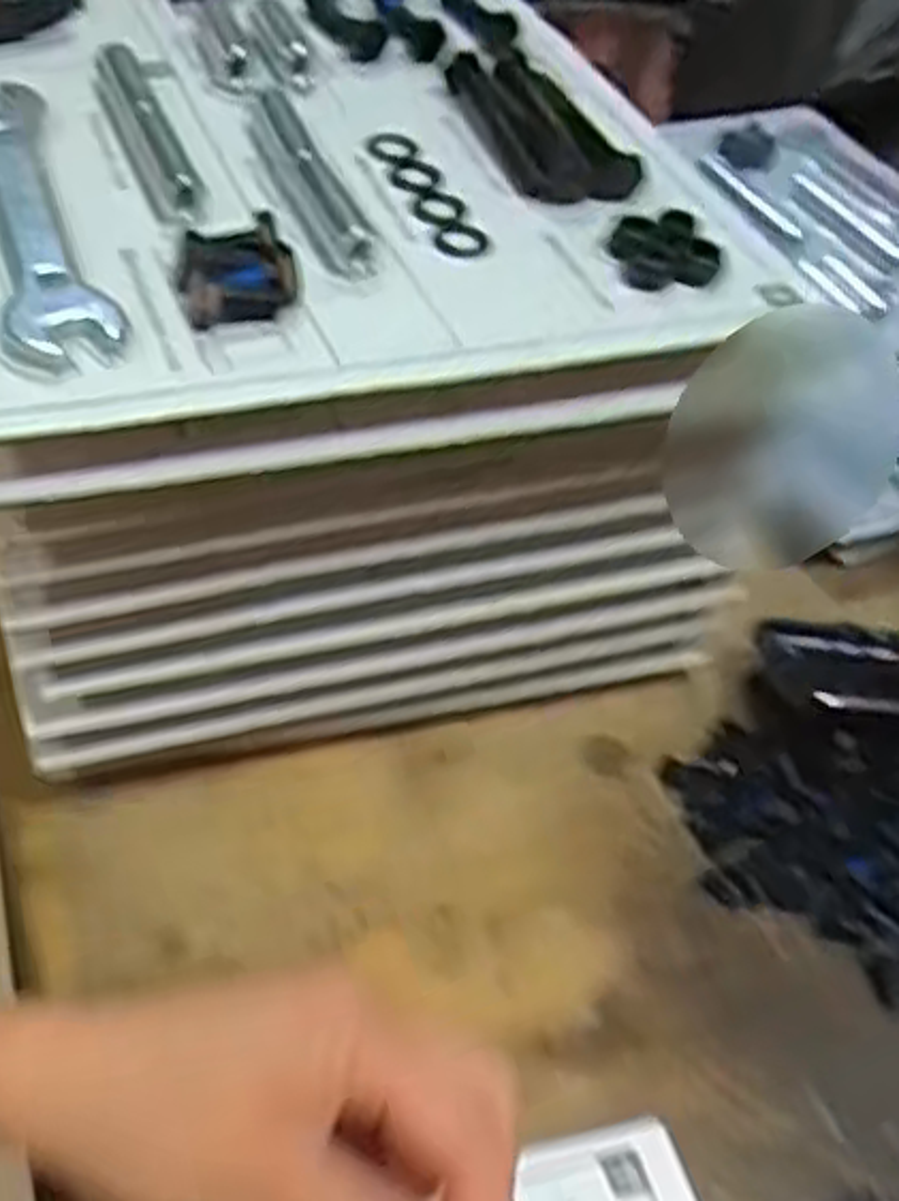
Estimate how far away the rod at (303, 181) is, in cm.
41.1
